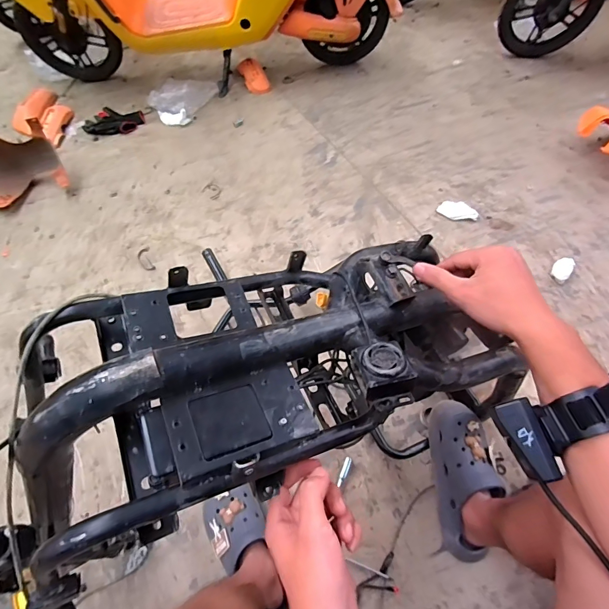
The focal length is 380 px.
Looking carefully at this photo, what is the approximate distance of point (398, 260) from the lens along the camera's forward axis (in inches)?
16.83

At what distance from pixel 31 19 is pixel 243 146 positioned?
0.998 meters

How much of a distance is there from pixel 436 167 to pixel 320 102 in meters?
0.590

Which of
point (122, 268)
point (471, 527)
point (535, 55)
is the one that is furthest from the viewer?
point (535, 55)

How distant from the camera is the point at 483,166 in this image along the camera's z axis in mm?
1291

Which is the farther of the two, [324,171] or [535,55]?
[535,55]

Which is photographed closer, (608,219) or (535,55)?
(608,219)

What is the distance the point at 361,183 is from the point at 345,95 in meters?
0.551

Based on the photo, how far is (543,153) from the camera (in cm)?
139.5

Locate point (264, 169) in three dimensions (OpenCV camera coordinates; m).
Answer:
(-0.140, -0.477, 1.342)

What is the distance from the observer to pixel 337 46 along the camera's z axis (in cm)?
159.6

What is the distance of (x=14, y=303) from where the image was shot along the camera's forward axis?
3.455 feet

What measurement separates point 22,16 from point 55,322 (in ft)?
6.104

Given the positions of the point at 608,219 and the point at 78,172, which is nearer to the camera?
the point at 608,219

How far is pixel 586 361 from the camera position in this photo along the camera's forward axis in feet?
1.048

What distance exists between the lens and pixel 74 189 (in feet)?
4.293

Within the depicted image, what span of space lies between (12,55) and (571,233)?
103.91 inches

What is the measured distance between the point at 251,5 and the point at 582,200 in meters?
1.351

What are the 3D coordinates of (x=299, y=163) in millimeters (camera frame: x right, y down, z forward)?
(-16, -503, 1352)

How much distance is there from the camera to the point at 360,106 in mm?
1484

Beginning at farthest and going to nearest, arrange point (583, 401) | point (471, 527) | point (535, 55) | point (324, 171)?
point (535, 55) → point (324, 171) → point (471, 527) → point (583, 401)

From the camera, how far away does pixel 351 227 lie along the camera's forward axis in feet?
3.821

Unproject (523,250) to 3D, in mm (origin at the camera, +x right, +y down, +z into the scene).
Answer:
(637, -156, 1105)
